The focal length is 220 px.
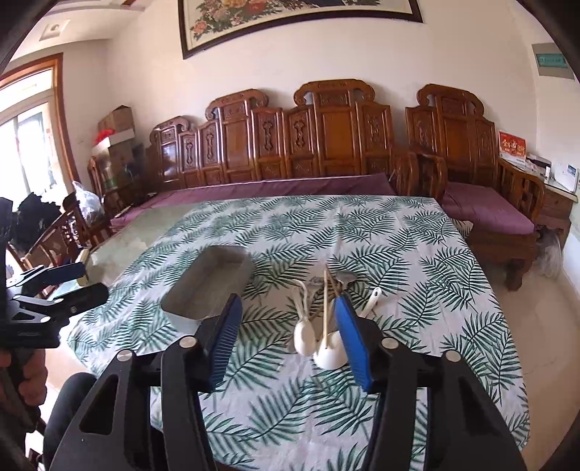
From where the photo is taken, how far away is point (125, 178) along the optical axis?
5.148 ft

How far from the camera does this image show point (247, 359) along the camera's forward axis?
0.30 meters

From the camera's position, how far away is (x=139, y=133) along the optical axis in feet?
5.47

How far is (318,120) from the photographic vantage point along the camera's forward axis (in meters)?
1.24

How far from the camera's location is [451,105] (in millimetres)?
916

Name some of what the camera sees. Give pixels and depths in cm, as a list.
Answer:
- empty grey metal tray (208, 286): 45.3 cm
- white spoons (304, 337): 30.0 cm

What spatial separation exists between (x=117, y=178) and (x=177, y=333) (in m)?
1.94

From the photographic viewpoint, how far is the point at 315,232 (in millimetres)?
583

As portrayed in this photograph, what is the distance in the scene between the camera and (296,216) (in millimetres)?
683

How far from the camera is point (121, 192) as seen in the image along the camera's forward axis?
1519 mm

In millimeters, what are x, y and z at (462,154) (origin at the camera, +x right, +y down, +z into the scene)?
(1097, -571, 1010)

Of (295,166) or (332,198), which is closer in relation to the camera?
(332,198)

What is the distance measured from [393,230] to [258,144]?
1187 mm

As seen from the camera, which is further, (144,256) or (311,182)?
(311,182)

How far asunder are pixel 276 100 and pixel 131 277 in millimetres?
1373

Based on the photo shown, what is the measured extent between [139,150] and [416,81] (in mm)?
2416

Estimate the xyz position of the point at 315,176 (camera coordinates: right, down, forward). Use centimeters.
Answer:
(17.1, -42.5, 135.4)

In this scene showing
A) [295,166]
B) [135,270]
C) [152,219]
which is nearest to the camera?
[135,270]
